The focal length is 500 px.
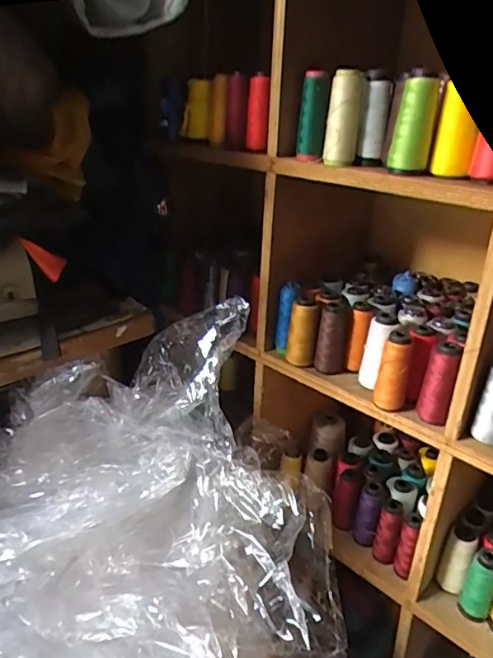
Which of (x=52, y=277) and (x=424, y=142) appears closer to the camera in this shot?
(x=424, y=142)

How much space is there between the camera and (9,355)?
73.0 centimetres

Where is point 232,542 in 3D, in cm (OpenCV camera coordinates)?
(-2.0, 30.2, 71.2)

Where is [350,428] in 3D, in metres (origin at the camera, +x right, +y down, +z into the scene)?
(0.209, 0.199, 1.009)

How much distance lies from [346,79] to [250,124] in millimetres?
173

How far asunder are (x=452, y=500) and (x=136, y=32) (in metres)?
0.847

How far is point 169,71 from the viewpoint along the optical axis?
857mm

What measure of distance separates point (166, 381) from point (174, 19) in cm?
52.5

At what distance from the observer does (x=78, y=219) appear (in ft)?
2.657

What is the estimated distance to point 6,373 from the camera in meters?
0.707

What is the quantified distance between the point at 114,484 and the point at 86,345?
0.717ft

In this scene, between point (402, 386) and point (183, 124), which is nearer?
point (402, 386)

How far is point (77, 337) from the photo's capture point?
2.547 ft

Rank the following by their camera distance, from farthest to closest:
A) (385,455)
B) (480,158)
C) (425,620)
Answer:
(385,455)
(425,620)
(480,158)

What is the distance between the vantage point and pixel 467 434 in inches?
26.57

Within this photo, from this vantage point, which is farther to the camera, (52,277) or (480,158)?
(52,277)

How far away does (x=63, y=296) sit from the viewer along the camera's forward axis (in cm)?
82.2

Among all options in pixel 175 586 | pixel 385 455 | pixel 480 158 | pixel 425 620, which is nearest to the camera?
pixel 480 158

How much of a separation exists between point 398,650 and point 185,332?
24.65 inches

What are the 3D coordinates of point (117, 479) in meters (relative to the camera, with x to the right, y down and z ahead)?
(-0.182, 0.212, 0.711)

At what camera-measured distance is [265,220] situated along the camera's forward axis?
0.782 metres

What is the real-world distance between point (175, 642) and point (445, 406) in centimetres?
45.4

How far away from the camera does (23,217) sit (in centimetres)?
68.8
